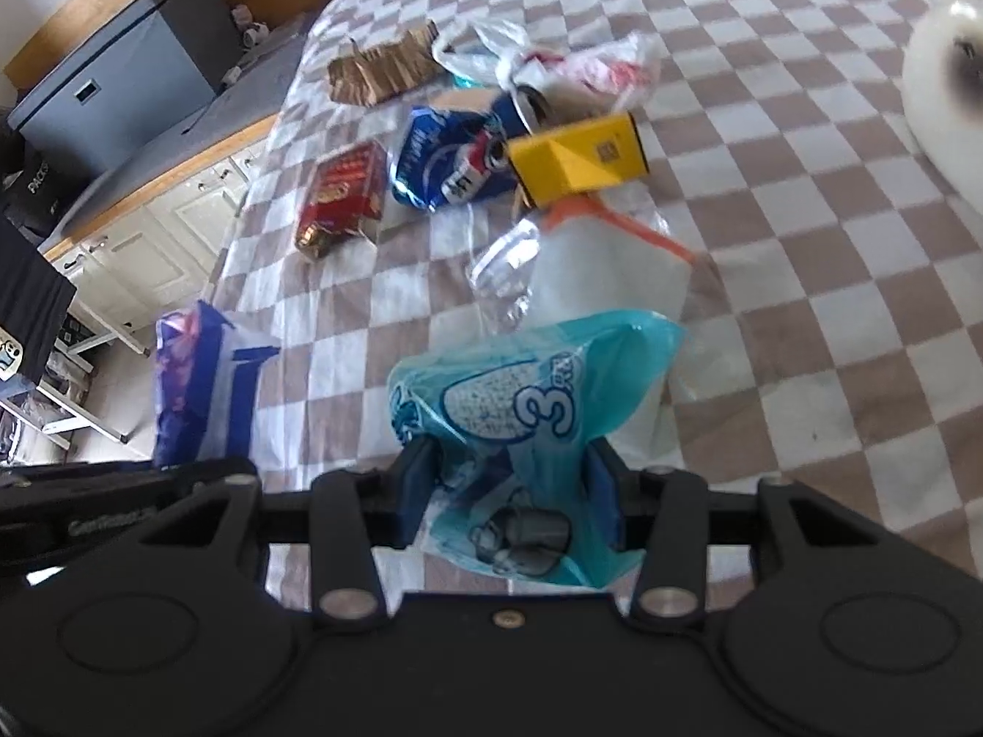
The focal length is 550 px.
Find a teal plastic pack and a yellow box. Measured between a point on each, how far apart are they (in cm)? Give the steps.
Teal plastic pack: at (515, 407), depth ≈ 12.8 cm
Yellow box: at (601, 152), depth ≈ 20.7 cm
Offset in the image plane ≈ 9.2 cm
Depth offset = 20.7 - 12.8 = 7.9 cm
Straight-line distance = sqrt(offset in the image plane^2 + depth offset^2) = sqrt(9.2^2 + 7.9^2) = 12.1 cm
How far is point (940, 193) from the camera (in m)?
0.234
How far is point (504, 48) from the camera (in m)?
0.377
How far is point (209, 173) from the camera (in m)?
1.192
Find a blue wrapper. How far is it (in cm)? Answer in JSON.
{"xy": [450, 159], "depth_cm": 31.9}
